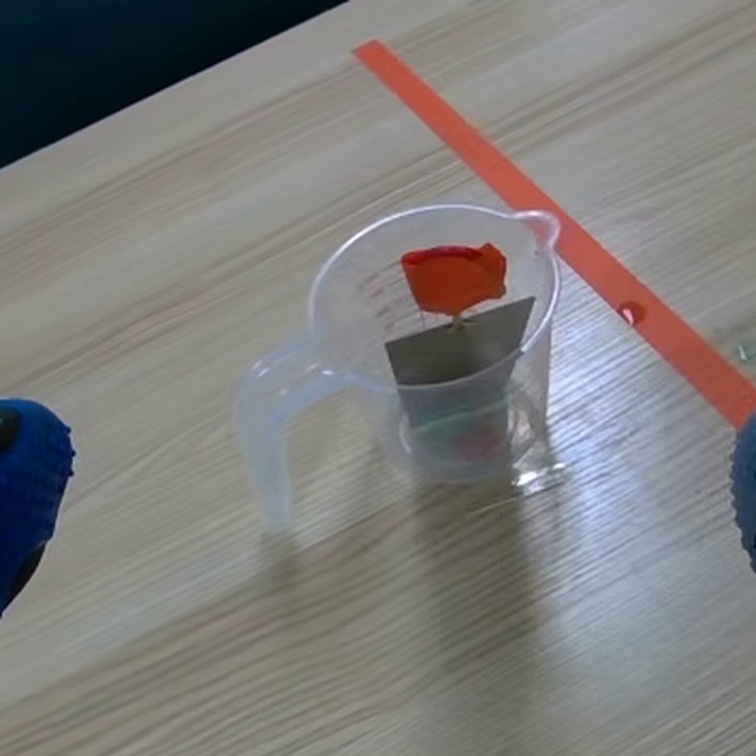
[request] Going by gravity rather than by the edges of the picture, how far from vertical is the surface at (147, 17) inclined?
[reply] 34°
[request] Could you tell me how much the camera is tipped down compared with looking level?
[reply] 51°
